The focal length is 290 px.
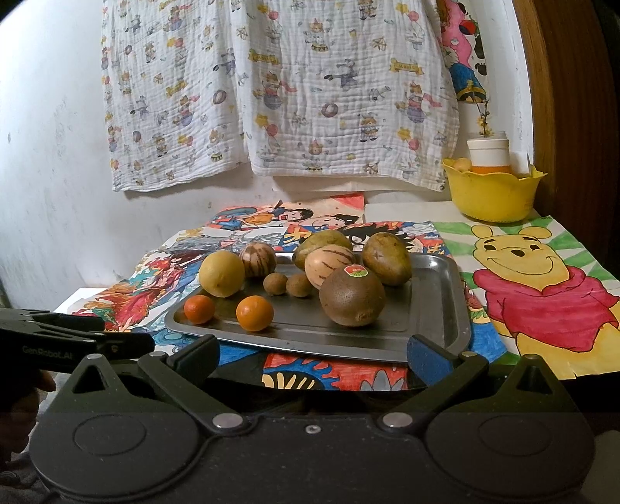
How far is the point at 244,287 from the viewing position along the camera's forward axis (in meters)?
0.364

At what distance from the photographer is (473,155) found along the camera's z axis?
1.458ft

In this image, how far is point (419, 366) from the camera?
11.2 cm

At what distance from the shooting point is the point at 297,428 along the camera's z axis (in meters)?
0.053

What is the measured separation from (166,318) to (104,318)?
0.394ft

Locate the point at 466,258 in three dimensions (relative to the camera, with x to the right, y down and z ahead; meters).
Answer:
(0.205, -0.012, 0.352)

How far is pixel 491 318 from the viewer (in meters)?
0.228

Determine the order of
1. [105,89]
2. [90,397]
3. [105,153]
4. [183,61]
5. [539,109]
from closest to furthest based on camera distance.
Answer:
[90,397] < [539,109] < [183,61] < [105,89] < [105,153]

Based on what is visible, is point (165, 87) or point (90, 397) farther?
point (165, 87)

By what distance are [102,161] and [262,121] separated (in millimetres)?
645

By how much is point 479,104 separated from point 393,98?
7.98 inches

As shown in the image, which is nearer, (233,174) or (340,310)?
(340,310)

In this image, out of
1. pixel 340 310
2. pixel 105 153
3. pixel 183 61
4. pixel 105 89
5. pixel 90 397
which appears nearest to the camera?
pixel 90 397

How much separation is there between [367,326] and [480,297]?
0.124 meters

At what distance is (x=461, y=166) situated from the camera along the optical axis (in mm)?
491

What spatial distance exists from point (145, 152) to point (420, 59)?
75.1 centimetres

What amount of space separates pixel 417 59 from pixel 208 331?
23.80 inches

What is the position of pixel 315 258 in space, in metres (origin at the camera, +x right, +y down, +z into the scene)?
(0.001, -0.009, 0.299)

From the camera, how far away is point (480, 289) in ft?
0.911

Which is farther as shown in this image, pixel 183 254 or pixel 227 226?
pixel 227 226

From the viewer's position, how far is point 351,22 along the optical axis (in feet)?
1.469

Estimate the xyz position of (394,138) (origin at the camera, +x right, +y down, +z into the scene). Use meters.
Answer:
(0.168, -0.269, 0.548)

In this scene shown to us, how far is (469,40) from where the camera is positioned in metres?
0.419
